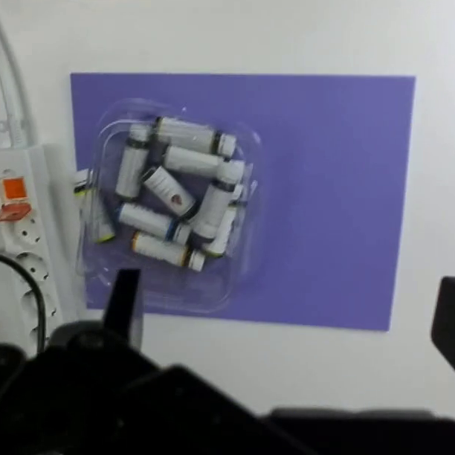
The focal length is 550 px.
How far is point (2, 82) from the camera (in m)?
0.541
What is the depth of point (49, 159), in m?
0.571
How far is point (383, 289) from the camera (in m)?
0.558
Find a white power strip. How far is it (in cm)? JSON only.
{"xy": [33, 236], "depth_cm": 57.5}
